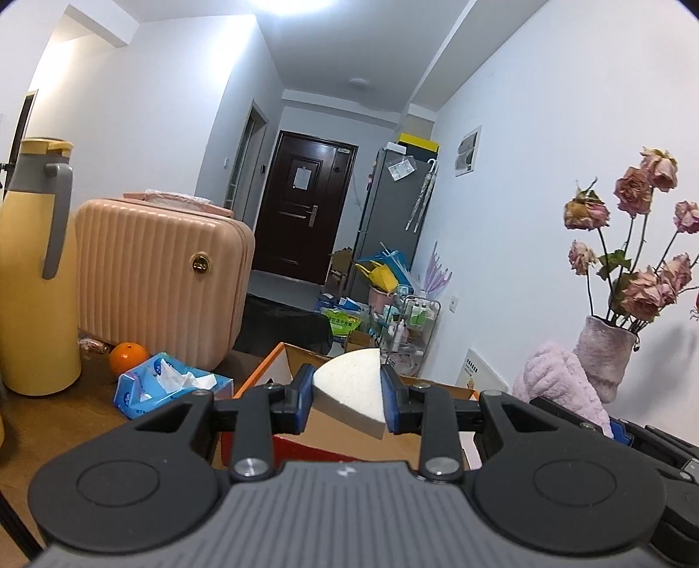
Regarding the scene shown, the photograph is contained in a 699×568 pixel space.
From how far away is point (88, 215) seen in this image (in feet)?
1.22

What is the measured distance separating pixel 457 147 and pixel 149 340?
8.327 feet

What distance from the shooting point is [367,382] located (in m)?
0.13

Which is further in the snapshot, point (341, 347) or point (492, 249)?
point (341, 347)

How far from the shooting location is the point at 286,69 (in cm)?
328.8

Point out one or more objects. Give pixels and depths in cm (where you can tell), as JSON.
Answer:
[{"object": "lilac cloth", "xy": [559, 385], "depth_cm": 15.3}, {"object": "yellow thermos", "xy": [31, 271]}, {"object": "pink suitcase", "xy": [157, 280], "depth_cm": 40.6}, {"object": "brown table", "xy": [66, 415]}, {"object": "white wedge-shaped sponge", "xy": [350, 393], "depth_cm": 12.9}, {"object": "open cardboard box", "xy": [280, 369], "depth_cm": 46.7}]

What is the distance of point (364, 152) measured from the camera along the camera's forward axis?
14.204 ft

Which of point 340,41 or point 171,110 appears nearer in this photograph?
point 171,110

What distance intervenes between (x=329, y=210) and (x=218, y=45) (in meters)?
2.80

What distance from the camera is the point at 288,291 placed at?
4290 mm

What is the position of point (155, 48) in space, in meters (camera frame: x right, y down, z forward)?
(-1.813, -2.298, 2.023)

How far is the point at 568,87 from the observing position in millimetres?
930

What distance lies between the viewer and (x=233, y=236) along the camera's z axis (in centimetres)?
42.0

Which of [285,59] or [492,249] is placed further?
[285,59]

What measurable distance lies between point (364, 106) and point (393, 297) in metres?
3.10

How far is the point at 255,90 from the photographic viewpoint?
2.91m

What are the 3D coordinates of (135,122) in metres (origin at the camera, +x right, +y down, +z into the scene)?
(-1.900, -1.520, 2.176)

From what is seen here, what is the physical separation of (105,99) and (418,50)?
299.7 cm
